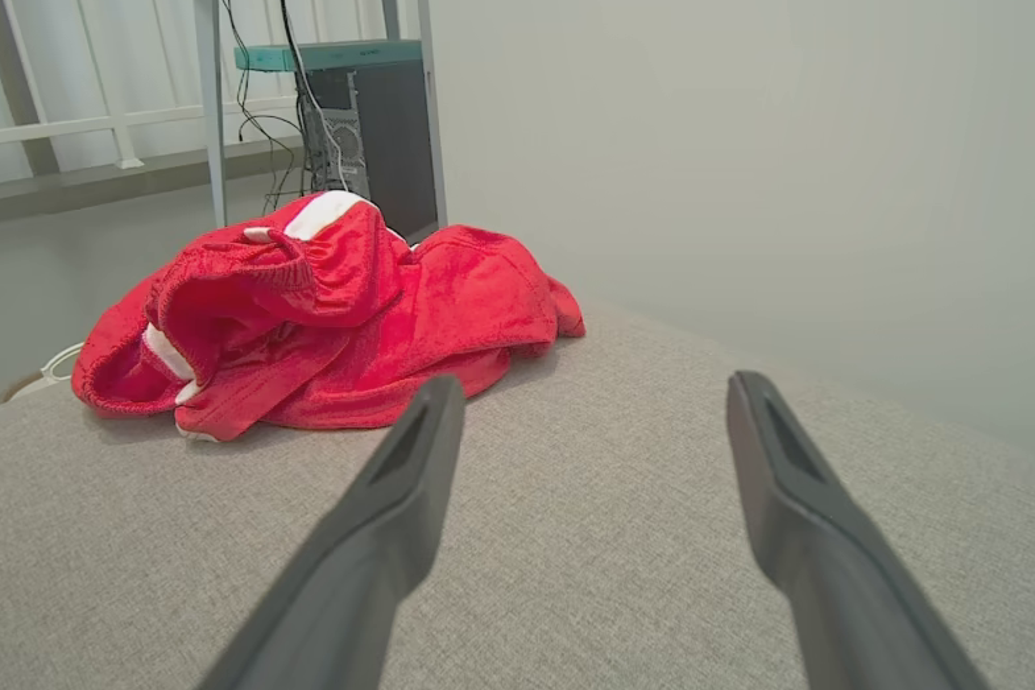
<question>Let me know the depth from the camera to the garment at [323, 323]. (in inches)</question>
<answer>13.6in</answer>
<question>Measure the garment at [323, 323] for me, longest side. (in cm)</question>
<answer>26.2cm</answer>
